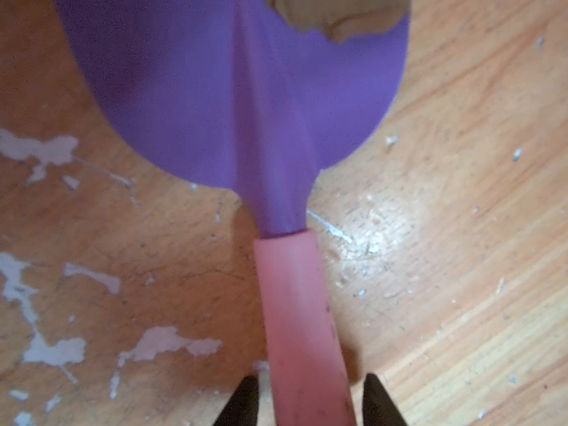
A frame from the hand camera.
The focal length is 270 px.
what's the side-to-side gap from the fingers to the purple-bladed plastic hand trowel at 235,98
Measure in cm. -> Left by 1.7 cm.
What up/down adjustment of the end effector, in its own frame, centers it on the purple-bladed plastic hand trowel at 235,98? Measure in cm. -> Up by 8.6 cm.
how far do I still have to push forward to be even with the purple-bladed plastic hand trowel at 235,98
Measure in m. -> 0.009 m.
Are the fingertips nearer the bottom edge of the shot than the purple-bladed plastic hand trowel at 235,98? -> Yes.
